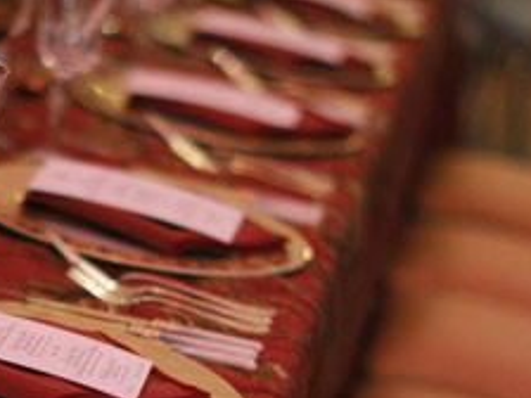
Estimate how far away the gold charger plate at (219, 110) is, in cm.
216.4
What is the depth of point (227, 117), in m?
2.164
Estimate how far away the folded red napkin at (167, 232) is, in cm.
161.6
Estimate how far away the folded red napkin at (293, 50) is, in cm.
266.4
